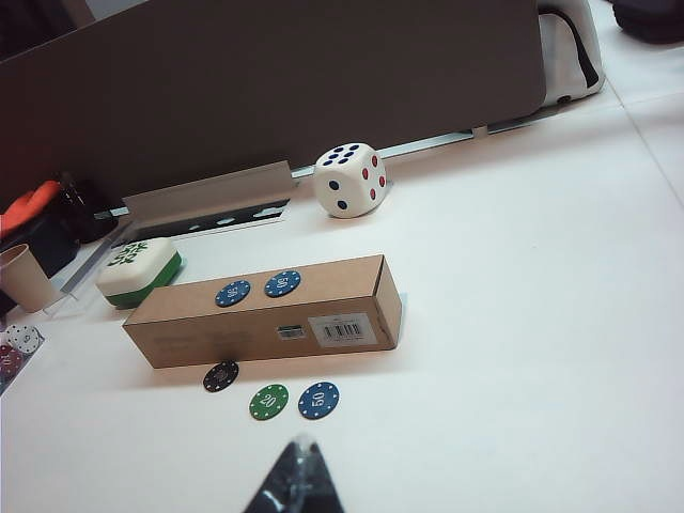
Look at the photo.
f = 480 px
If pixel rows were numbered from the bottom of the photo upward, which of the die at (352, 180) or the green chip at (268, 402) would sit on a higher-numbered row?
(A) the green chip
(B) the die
B
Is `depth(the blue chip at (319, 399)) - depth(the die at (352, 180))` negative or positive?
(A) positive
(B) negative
B
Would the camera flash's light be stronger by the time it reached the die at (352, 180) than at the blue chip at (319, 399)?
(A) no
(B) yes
A
